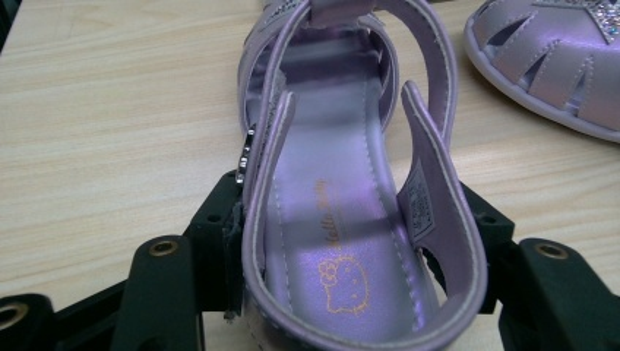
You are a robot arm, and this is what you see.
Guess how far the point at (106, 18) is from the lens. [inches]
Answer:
Roughly 7.9 inches.
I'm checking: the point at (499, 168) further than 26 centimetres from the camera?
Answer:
No
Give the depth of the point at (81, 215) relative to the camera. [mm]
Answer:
Its depth is about 133 millimetres.
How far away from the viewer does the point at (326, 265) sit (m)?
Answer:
I'd estimate 0.098 metres.
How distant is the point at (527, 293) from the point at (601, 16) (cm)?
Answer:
Roughly 13.3 centimetres.
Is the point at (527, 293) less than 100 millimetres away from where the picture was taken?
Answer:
Yes
